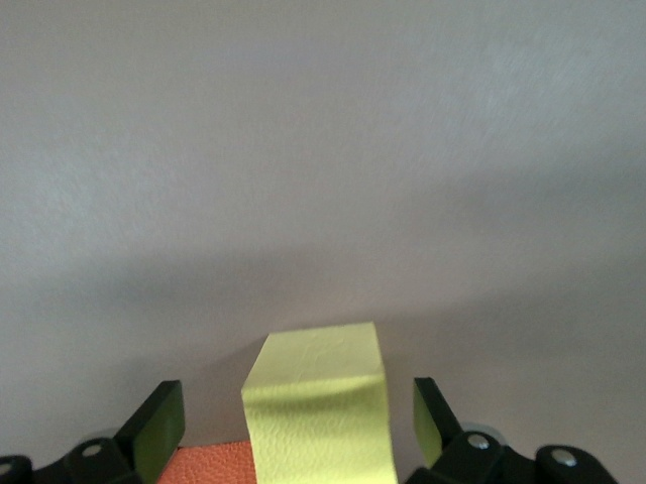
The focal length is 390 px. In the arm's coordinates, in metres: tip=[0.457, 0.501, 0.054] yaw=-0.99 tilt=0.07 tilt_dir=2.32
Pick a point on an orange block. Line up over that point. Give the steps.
Orange block: at (223, 463)
Where the gripper would land: (299, 385)
Error right in the image ~ -0.051 m
Error up in the image ~ -0.071 m
Image right, in the arm's axes = (cos(yaw), sin(yaw)) = (cos(-0.99), sin(-0.99)) = (0.549, -0.836)
Image up, in the arm's axes = (-sin(yaw), cos(yaw)) = (0.836, 0.549)
Move = error right * image right + error up * image up = -0.051 * (0.549, -0.836) + (-0.071) * (0.836, 0.549) = (-0.087, 0.004) m
Target = tip + move = (0.457, 0.501) + (-0.087, 0.004) = (0.370, 0.505) m
Length of the move = sqrt((-0.087)**2 + 0.004**2) = 0.087 m
Lined up to begin with (within 0.02 m)? 0.087 >= 0.02, so no
